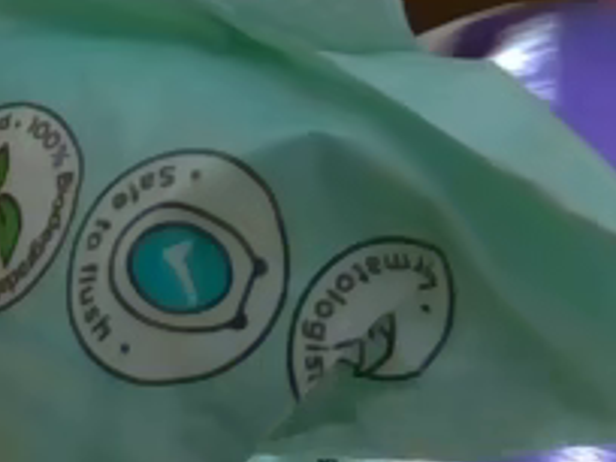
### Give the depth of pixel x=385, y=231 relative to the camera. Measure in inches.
Looks like 3.1 in.

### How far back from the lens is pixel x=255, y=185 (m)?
Looks like 0.076 m.

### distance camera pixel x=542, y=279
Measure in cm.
Pixel x=542, y=279 sits about 8.6 cm away.

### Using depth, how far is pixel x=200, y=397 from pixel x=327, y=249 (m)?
About 0.015 m apart.

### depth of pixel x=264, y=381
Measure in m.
About 0.075 m from the camera.

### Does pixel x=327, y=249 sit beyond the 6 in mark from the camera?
No

